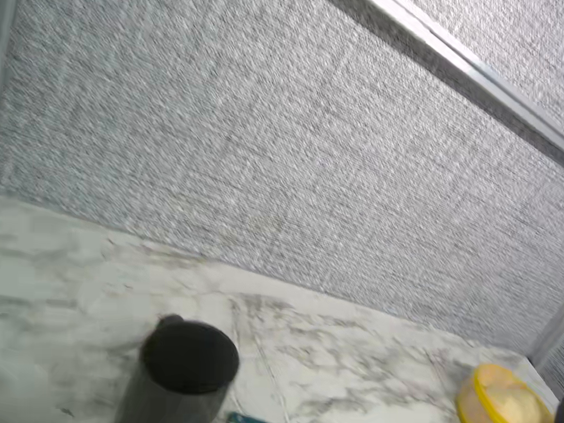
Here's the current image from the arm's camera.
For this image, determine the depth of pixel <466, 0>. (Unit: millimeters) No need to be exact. 492
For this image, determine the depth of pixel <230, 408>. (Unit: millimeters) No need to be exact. 398
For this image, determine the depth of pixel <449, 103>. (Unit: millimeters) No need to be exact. 559
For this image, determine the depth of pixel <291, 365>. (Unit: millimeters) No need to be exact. 478
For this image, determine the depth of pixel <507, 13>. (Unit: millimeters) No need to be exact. 492
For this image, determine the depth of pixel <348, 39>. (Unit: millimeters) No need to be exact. 538
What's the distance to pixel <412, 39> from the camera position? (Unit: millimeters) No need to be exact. 526
